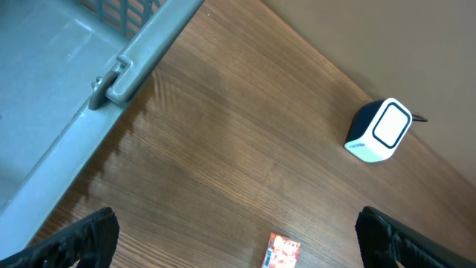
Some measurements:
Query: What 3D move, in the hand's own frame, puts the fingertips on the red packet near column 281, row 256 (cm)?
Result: Right by 7.7 centimeters, down by 32.0 centimeters, forward by 22.6 centimeters
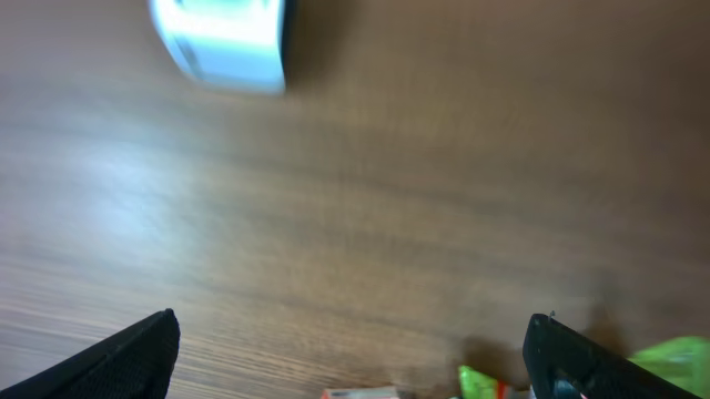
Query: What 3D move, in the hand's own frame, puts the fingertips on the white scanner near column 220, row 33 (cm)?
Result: Left by 9.4 centimeters, up by 7.2 centimeters, forward by 20.4 centimeters
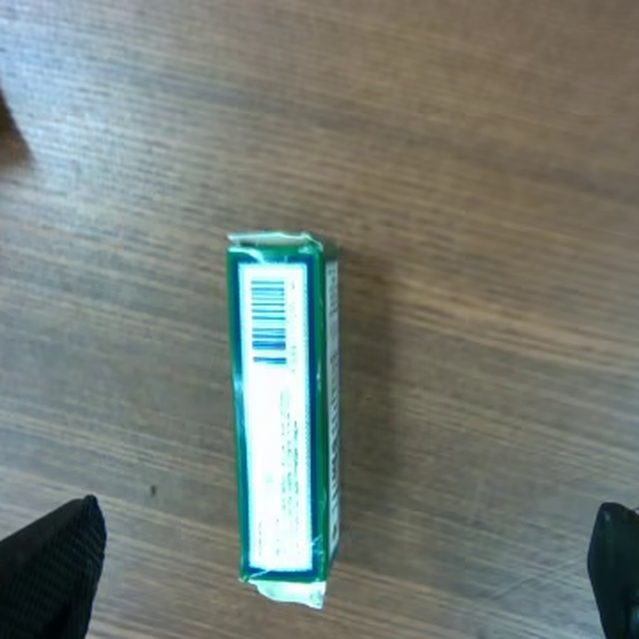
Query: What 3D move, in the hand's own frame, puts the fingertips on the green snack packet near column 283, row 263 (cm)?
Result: Left by 1.6 centimeters, up by 2.4 centimeters, forward by 6.4 centimeters
